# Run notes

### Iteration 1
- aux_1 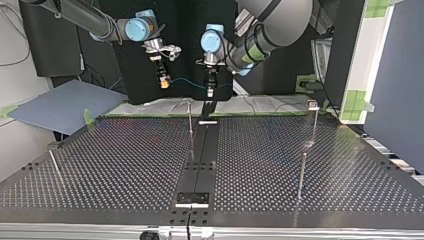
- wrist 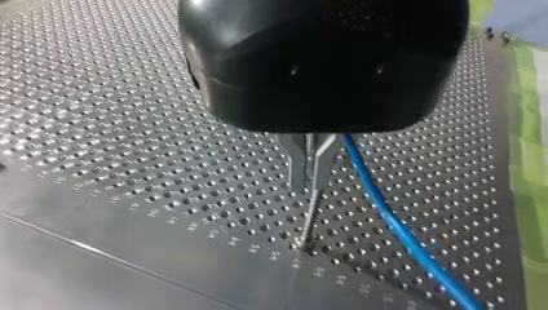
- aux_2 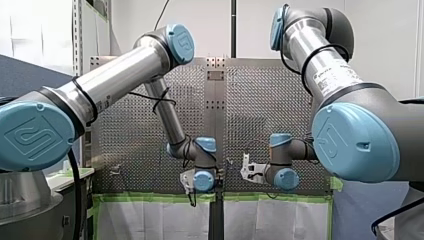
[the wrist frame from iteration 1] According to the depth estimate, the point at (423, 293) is thirteen inches from the camera.

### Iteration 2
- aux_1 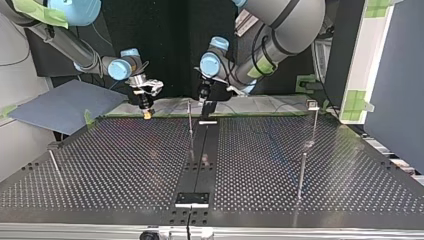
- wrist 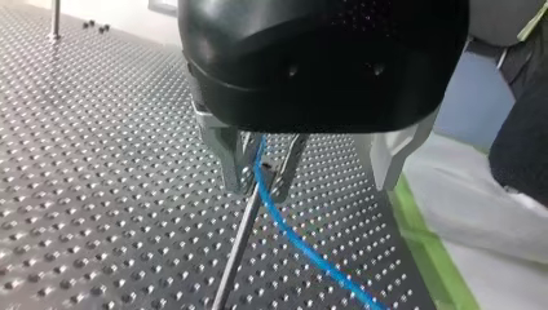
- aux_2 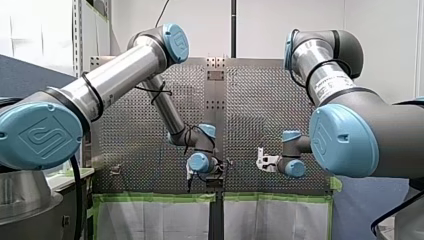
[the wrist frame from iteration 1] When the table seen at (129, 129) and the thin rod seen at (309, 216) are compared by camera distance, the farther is the table.
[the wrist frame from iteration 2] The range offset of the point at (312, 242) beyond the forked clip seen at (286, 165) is seven inches.
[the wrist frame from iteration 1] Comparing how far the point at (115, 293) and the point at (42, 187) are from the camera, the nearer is the point at (115, 293).
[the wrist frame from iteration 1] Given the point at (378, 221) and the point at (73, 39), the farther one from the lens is the point at (73, 39).
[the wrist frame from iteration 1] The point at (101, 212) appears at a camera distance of fourteen inches.
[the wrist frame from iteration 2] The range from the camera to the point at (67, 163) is fifteen inches.
